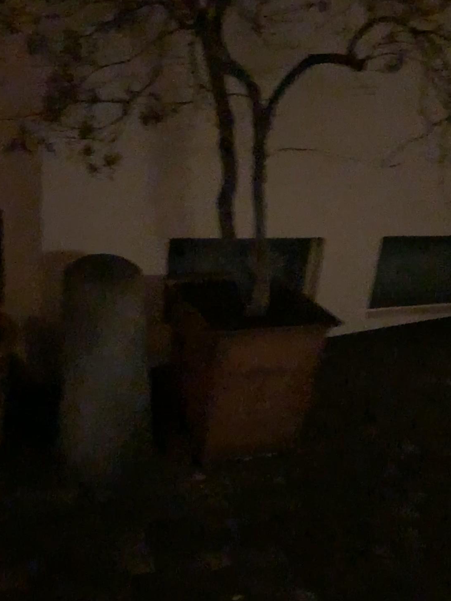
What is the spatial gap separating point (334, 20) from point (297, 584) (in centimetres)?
168

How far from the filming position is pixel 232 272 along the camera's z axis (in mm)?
2767

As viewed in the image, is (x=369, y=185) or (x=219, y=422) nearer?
(x=219, y=422)

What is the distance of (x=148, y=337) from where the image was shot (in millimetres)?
2254

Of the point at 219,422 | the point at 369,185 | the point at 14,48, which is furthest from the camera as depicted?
the point at 369,185

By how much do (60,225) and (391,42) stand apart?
133 cm

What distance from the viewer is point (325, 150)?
2.79 m

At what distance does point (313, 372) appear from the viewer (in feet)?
9.47

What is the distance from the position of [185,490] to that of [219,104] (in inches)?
51.2

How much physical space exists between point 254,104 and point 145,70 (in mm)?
352

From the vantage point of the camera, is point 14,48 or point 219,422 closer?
point 14,48

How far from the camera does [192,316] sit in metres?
2.37

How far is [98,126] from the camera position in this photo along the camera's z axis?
185 cm

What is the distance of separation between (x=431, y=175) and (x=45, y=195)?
5.85 feet

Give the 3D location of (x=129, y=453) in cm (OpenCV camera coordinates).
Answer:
(-34, 54, 234)

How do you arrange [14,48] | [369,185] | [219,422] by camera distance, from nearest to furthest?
[14,48]
[219,422]
[369,185]

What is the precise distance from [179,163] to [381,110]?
3.02 ft

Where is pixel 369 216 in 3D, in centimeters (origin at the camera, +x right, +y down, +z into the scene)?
(67, -39, 307)

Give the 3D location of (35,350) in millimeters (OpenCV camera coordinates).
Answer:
(-742, 197, 2617)

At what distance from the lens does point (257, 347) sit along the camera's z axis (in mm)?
2232

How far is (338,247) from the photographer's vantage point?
3073 millimetres

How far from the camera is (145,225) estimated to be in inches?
102
